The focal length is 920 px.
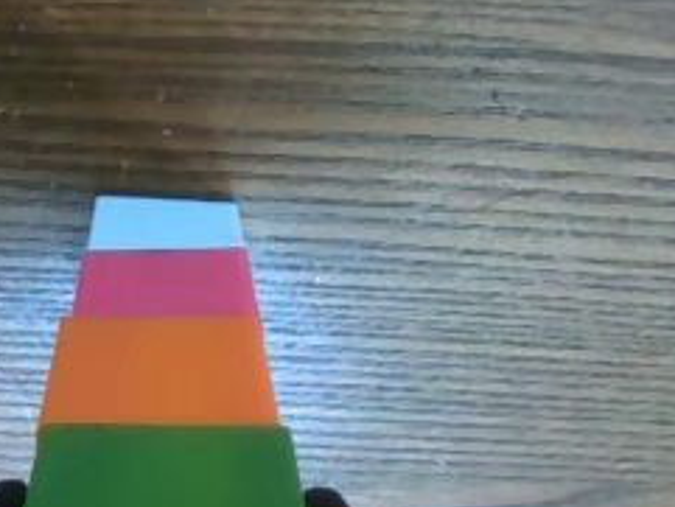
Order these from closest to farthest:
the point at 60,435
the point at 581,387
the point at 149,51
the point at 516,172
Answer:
1. the point at 60,435
2. the point at 149,51
3. the point at 516,172
4. the point at 581,387

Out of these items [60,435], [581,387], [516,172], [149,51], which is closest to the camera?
[60,435]

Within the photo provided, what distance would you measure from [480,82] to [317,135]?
0.030 m

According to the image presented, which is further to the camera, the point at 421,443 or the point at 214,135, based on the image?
the point at 421,443

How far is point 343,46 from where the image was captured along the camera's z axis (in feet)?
0.528

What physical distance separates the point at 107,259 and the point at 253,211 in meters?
0.040

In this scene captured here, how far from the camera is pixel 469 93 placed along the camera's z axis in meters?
0.169

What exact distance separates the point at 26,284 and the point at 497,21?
3.79 inches

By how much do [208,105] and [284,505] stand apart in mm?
92

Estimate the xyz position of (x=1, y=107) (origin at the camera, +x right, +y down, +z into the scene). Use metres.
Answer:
(-0.059, -0.026, 0.153)

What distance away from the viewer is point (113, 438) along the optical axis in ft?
0.292

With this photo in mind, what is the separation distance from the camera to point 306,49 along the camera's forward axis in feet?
0.525

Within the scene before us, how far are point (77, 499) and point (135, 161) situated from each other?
0.090m

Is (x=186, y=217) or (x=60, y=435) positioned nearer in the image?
(x=60, y=435)

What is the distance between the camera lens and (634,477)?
20.8 centimetres

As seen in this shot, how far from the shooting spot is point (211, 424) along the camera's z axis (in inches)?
3.70

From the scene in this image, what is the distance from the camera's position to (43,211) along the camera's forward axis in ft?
0.530

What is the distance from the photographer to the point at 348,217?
173 mm

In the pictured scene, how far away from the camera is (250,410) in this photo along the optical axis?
9.7cm

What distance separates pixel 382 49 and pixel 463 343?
0.061 metres

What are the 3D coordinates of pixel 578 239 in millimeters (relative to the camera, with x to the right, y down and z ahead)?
(44, -3, 184)

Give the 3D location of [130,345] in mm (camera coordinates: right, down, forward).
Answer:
(-25, 11, 108)

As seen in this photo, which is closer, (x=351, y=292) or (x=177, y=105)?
(x=177, y=105)
